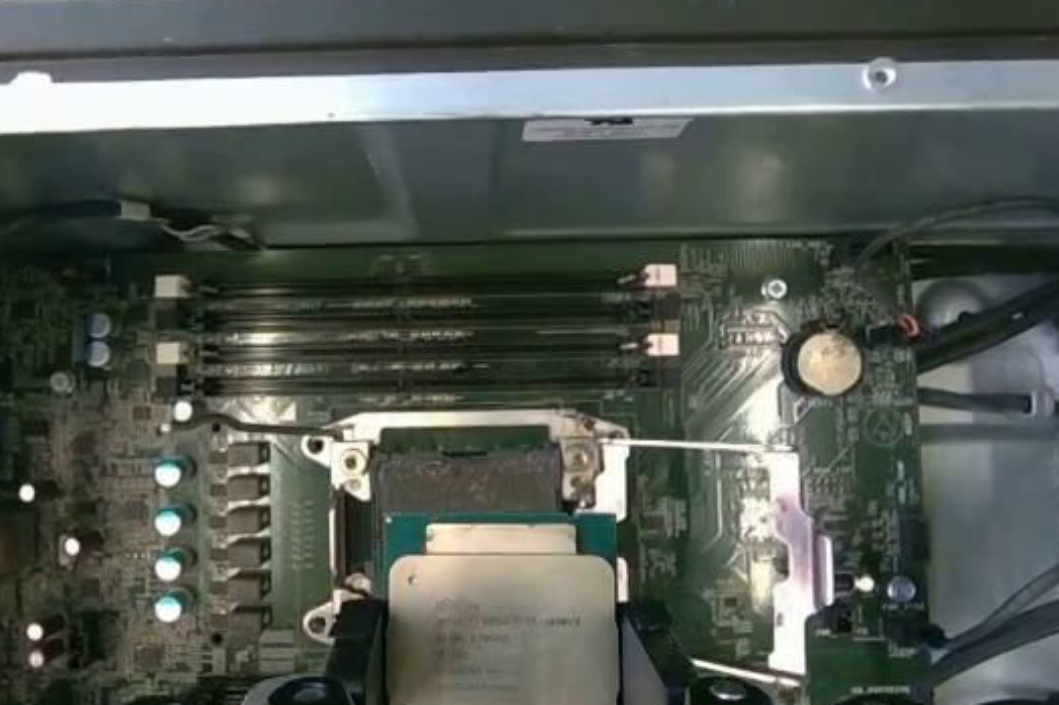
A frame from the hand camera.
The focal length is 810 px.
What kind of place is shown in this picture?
It is the inside of an open metal computer case with a green circuit board.
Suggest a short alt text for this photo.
Processor held above a motherboard socket
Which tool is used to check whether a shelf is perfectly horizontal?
A spirit level
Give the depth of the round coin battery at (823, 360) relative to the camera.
0.247 meters
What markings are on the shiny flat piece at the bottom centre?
It has several rows of small printed letters and numbers, with a small round mark near one corner.
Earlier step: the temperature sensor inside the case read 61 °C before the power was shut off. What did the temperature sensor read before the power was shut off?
61 °C
